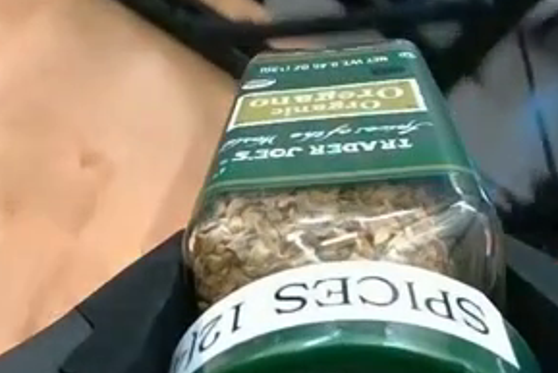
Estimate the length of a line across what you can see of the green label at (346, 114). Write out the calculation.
Actual size ≈ 4.0 cm
Opposite edges: (226, 125), (444, 106)
Size in pixels = √((444 - 226)² + (125 - 106)²) = 219 px
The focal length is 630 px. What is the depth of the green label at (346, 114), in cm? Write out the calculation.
Distance from the camera = focal length × actual size / size in pixels = 630 × 4.0 / 219 = 11.5 cm
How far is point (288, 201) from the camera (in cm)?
8.8
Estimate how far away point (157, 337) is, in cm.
7.3
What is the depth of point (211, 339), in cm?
6.9
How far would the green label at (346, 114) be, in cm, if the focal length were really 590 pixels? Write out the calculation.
Distance from the camera = focal length × actual size / size in pixels = 590 × 4.0 / 219 = 10.8 cm
